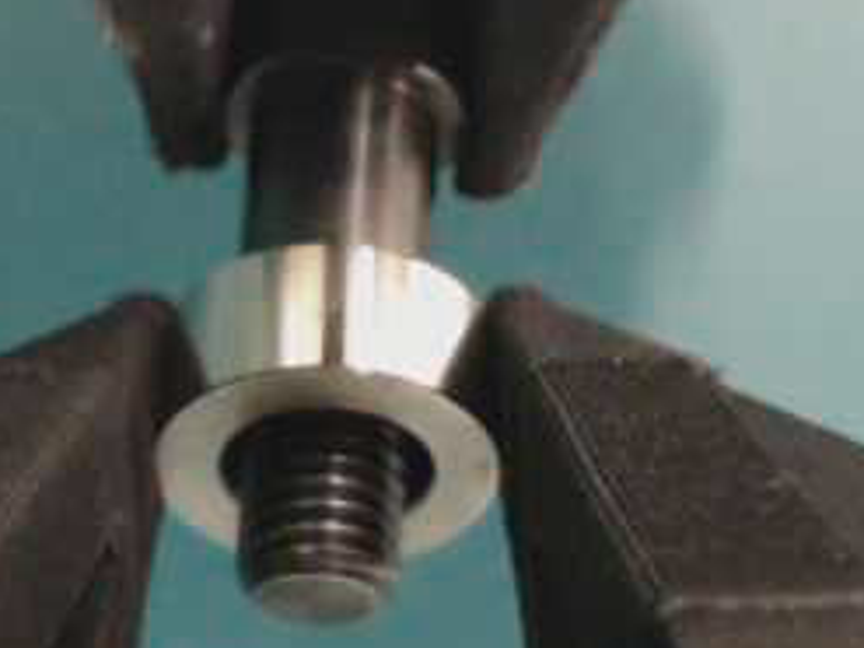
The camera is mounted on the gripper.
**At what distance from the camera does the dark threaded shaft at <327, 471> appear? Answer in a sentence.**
The dark threaded shaft at <327, 471> sits about 141 mm away.

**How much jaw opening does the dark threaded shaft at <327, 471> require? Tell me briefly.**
Roughly 10 mm.

